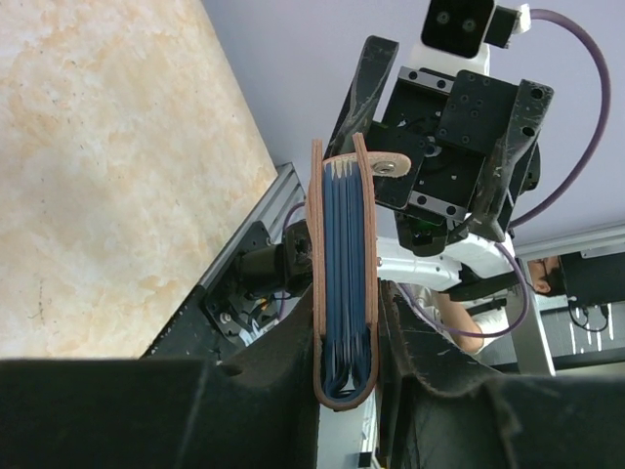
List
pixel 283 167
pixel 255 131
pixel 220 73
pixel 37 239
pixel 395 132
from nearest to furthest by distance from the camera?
pixel 395 132
pixel 37 239
pixel 220 73
pixel 255 131
pixel 283 167

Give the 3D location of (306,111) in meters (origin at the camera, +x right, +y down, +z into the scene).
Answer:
(-0.010, -0.219, 0.759)

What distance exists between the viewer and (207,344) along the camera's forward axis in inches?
19.10

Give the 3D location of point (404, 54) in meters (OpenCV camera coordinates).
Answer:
(0.150, -0.291, 0.668)

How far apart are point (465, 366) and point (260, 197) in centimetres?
62.4

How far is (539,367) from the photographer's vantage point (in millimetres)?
959

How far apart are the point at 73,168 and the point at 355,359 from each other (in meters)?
0.362

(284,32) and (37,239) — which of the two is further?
(284,32)

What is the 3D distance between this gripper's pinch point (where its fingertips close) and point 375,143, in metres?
0.145

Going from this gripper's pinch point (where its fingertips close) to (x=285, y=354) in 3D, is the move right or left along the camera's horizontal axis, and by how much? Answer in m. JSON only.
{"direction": "left", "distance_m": 0.020}

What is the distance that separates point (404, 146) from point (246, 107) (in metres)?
0.499

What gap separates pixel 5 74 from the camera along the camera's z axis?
0.347m

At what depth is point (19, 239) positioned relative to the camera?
0.327 meters

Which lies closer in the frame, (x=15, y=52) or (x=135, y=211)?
(x=15, y=52)

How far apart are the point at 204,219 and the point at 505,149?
40.5 centimetres

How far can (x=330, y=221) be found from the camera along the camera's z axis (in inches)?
4.54

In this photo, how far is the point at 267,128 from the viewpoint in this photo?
2.590ft

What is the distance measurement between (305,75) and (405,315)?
0.681m

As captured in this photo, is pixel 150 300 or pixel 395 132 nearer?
pixel 395 132

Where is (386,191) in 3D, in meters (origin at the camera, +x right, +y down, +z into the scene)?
(0.047, -0.027, 0.263)

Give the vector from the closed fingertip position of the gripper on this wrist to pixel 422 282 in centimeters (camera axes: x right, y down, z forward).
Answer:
(13.5, 4.6, 41.5)

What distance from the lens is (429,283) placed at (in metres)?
0.571

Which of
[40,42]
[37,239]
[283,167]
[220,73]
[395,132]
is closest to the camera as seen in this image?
[395,132]

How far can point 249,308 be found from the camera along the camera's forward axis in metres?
0.562

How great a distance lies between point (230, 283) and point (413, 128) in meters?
0.338

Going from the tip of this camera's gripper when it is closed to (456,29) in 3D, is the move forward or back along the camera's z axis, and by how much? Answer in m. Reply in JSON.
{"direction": "forward", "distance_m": 0.124}

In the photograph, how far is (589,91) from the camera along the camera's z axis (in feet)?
2.045
